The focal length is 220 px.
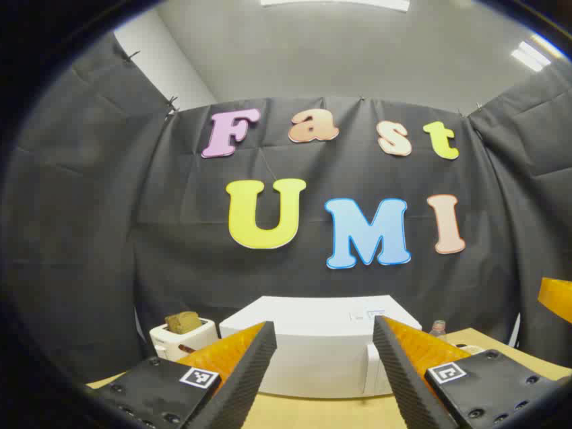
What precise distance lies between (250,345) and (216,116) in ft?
4.42

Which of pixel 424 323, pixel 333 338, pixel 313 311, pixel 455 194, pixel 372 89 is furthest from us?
pixel 372 89

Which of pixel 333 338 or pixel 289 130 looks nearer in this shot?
pixel 333 338

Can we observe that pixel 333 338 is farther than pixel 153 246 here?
No

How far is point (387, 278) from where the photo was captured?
30.57 inches

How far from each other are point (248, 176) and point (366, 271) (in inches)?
28.48

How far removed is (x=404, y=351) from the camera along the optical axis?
7.6cm

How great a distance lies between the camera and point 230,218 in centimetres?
93.3

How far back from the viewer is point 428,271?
0.74m

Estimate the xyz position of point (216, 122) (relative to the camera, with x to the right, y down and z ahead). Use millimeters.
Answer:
(-431, -616, 1121)

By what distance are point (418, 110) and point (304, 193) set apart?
1004mm

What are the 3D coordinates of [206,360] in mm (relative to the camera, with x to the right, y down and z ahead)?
(-46, 84, 81)

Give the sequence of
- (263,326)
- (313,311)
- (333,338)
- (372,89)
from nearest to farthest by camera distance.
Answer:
1. (263,326)
2. (333,338)
3. (313,311)
4. (372,89)

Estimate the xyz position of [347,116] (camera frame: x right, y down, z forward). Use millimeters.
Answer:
(321, -632, 1060)

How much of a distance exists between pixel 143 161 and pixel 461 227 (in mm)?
1676

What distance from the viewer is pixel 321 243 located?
2.885 feet

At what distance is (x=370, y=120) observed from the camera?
40.21 inches

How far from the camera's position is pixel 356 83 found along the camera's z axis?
1880 millimetres

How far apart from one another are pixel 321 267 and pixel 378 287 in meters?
0.26

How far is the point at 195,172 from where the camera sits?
101.9 centimetres

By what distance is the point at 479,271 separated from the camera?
0.66 meters

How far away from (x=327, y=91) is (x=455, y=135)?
1.64m
